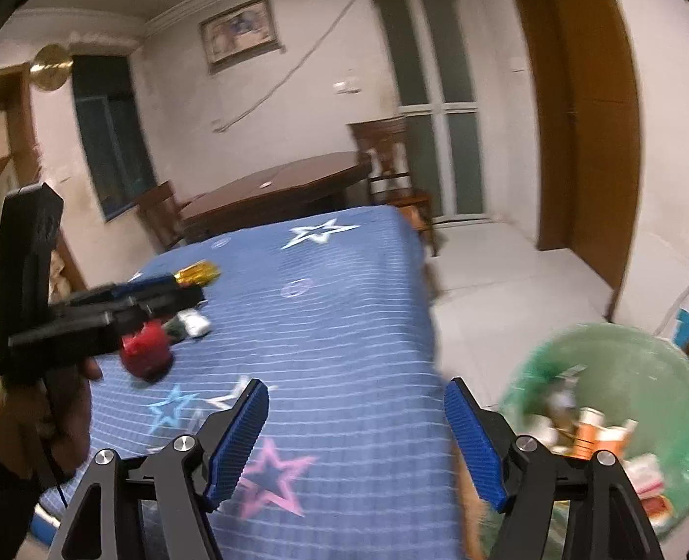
Checking: how far is the surface at <420, 114> from the surface at <285, 423>? Report lengths in feet. Just the number.
Answer: 8.0
Is the camera more than 1.5 ft away from the surface at <285, 423>?
Answer: Nope
Depth reading at the surface at <496, 371>? Report lengths in feet. Just the number.
Answer: 3.6
The surface at <237, 200> is how far from the camera? Report lengths in feet. Just the number.
Answer: 4.0
Depth estimate for the surface at <343, 117>, please. Report lengths in feet. Just the number.
Answer: 6.8
How far away from the viewer does the surface at <248, 400> sit? Report lengths in feet. Just the number.
Answer: 0.3
Please tell me the depth of the surface at <384, 195> as seen from the camera. Report lengths in feet. Just the number.
Answer: 7.2
